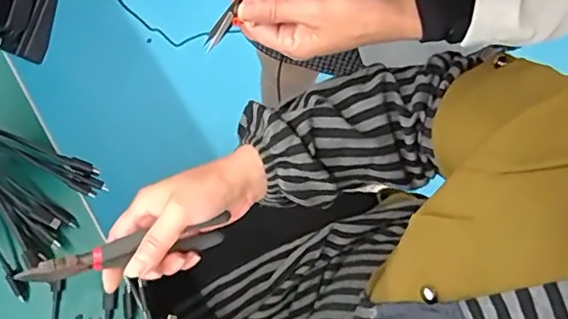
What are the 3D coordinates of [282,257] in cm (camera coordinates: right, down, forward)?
(-0.3, 10.5, 59.2)

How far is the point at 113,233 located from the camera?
0.411 metres

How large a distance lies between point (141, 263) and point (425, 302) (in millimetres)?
188

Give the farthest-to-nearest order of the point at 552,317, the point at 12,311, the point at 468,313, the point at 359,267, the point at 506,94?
the point at 359,267 → the point at 12,311 → the point at 506,94 → the point at 468,313 → the point at 552,317

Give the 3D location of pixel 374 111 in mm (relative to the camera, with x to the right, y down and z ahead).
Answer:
(71, -39, 438)

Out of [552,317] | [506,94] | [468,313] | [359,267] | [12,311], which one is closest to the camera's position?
[552,317]

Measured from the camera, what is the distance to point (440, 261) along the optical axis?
0.348 meters

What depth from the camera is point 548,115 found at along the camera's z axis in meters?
0.318

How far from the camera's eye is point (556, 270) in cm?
29.4

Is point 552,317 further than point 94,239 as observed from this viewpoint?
No

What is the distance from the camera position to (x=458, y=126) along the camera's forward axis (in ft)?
1.303

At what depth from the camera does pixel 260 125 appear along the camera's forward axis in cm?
42.4

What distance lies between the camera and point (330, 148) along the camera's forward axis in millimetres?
435

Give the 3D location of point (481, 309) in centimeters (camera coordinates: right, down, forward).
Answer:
(11.0, 8.4, 32.5)

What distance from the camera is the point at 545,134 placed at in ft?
1.023

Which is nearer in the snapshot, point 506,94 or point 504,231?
point 504,231

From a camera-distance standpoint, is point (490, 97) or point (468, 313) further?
point (490, 97)

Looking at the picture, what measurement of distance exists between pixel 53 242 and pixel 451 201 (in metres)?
0.320

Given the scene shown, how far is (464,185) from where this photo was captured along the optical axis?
341 millimetres

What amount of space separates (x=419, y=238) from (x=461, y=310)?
50 mm

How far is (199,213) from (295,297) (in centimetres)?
24.9

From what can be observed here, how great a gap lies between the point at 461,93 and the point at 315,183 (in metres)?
0.131

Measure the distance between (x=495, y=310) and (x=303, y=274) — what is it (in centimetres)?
29.0
